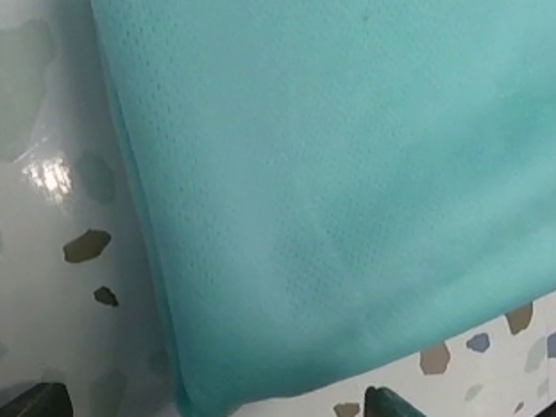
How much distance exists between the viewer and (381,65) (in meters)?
0.160

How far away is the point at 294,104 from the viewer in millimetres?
148

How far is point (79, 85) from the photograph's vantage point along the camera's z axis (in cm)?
13.7

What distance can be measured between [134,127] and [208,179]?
0.017m

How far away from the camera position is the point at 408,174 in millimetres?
165

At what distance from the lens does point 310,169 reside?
0.151 metres

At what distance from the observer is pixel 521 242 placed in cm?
18.5

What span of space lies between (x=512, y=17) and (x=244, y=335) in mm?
105

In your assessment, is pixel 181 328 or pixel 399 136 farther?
pixel 399 136

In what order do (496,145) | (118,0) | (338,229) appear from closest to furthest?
(118,0) < (338,229) < (496,145)

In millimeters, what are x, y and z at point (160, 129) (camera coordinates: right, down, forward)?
(-22, -15, 132)

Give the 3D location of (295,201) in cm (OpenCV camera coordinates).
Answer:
(0.4, -0.1, 14.9)

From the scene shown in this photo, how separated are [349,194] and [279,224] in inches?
0.76

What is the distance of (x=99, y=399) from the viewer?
152 millimetres

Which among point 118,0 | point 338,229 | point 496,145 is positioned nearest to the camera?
point 118,0

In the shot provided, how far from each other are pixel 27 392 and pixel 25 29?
0.222 ft

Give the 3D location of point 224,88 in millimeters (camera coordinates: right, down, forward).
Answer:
(-11, -23, 138)

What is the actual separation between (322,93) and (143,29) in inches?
1.63

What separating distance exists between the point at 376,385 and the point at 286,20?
0.110m

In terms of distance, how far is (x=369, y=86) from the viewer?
0.158 m

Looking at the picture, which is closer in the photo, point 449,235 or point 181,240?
point 181,240

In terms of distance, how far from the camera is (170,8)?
0.131 m

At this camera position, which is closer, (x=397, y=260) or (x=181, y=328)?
(x=181, y=328)
